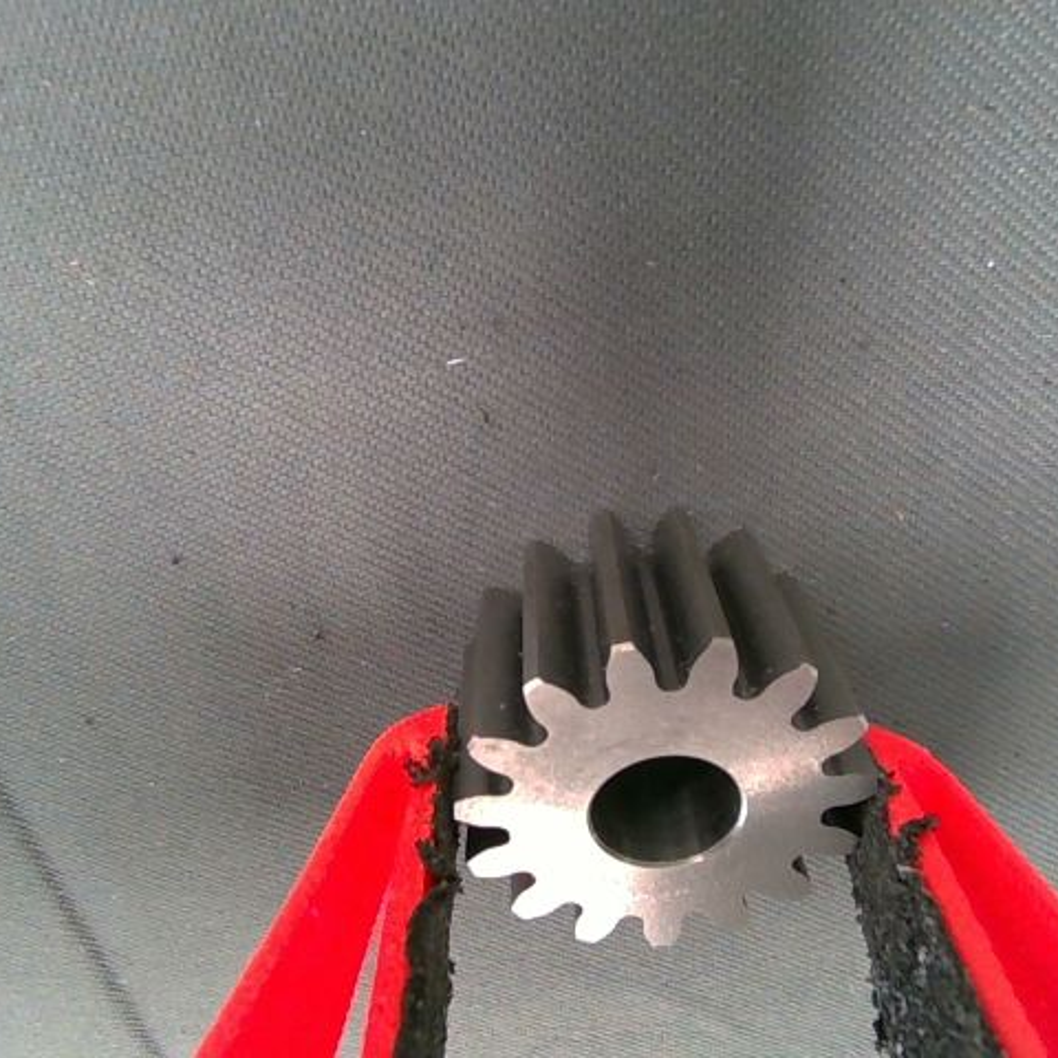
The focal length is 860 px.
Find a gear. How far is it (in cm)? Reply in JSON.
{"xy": [657, 737], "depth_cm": 7.8}
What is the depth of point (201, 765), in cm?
11.1
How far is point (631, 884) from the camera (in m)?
0.086
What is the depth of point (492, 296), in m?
0.083
